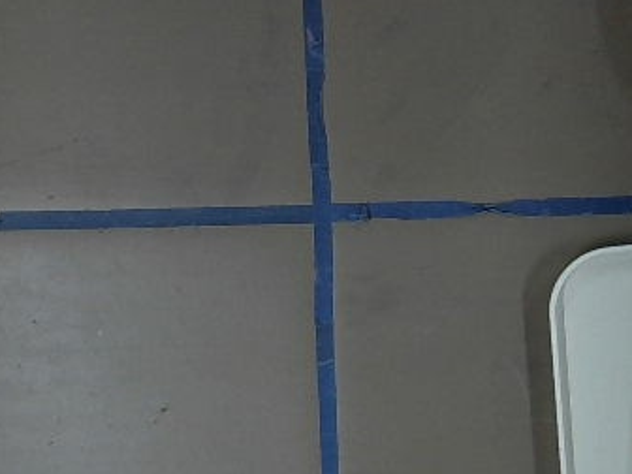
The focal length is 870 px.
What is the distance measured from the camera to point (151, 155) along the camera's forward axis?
0.482 m

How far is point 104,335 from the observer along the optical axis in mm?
494

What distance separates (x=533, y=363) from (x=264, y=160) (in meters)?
0.189

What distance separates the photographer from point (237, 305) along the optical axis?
490 millimetres

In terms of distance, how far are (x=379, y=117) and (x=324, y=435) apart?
7.15 inches

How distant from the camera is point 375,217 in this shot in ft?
1.581

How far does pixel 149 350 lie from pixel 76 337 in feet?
0.134

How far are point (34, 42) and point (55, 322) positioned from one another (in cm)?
14.9

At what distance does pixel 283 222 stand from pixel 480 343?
0.130 m

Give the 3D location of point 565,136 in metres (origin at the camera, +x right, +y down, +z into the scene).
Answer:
(0.136, -0.055, 0.473)

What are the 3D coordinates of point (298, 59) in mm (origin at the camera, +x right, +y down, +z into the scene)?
(-9, -93, 474)

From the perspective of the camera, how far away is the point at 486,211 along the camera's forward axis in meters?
0.479

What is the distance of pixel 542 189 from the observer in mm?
477

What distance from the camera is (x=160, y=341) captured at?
0.493 meters

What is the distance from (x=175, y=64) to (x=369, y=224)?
132 mm

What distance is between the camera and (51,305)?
0.493 m

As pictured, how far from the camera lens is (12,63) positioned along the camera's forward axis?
0.480m

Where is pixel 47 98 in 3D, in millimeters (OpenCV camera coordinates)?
(-141, -72, 481)
